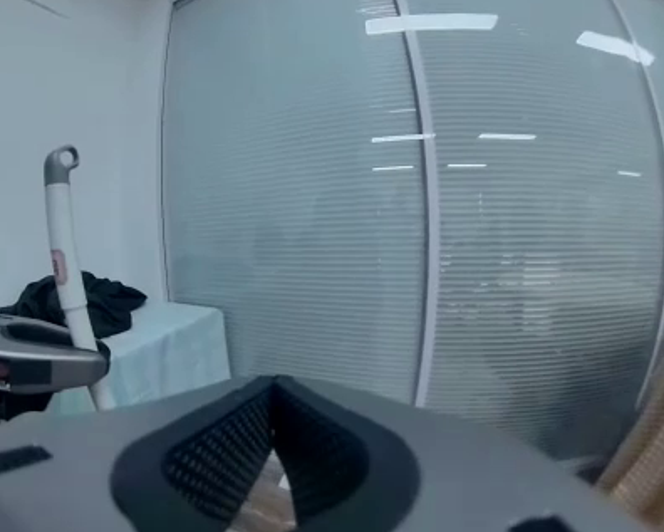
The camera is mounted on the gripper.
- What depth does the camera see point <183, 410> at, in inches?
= 2.7
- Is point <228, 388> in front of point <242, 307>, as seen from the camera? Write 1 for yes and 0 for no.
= 1
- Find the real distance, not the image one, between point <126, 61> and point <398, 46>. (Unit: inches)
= 52.6
